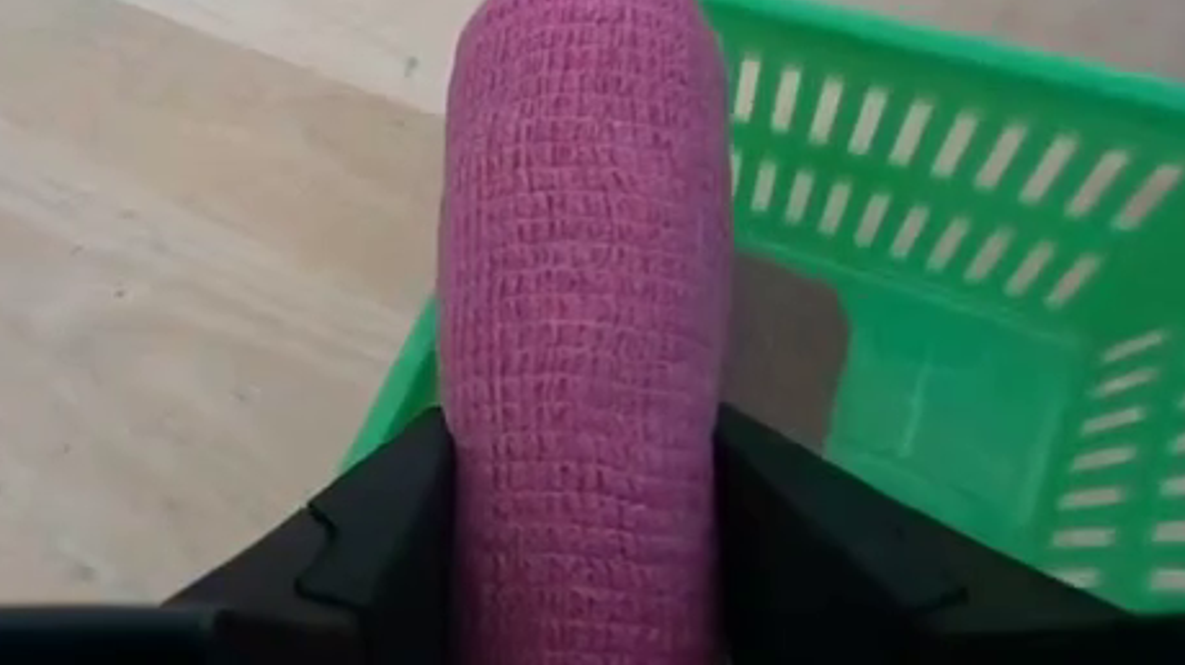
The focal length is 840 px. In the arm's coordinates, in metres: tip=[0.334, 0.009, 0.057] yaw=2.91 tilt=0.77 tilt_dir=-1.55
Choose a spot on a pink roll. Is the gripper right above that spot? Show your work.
Pink roll: at (586, 315)
Going straight down, the gripper lands at: (573, 437)
Gap right in the picture ~ 0.006 m
Gap up in the picture ~ 0.006 m
Picture right, in the arm's axes = (cos(yaw), sin(yaw)) = (cos(2.91), sin(2.91)) = (-0.973, 0.230)
Picture up, in the arm's axes = (-sin(yaw), cos(yaw)) = (-0.230, -0.973)
Move = gap right * picture right + gap up * picture up = 0.006 * (-0.973, 0.230) + 0.006 * (-0.230, -0.973) = (-0.007, -0.004) m
Goal = tip + move = (0.334, 0.009) + (-0.007, -0.004) = (0.327, 0.005) m
Distance to move = sqrt((-0.007)**2 + (-0.004)**2) = 0.008 m
Lined up (within 0.02 m)? 0.008 < 0.02, so yes
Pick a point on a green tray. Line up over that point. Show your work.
Green tray: at (1003, 261)
Going straight down, the gripper lands at: (573, 437)
Gap right in the picture ~ 0.073 m
Gap up in the picture ~ 0.039 m
Picture right, in the arm's axes = (cos(yaw), sin(yaw)) = (cos(2.91), sin(2.91)) = (-0.973, 0.230)
Picture up, in the arm's axes = (-sin(yaw), cos(yaw)) = (-0.230, -0.973)
Move = gap right * picture right + gap up * picture up = 0.073 * (-0.973, 0.230) + 0.039 * (-0.230, -0.973) = (-0.080, -0.021) m
Goal = tip + move = (0.334, 0.009) + (-0.080, -0.021) = (0.254, -0.012) m
Distance to move = sqrt((-0.080)**2 + (-0.021)**2) = 0.083 m
Lined up before the move (within 0.02 m)? 0.083 >= 0.02, so no
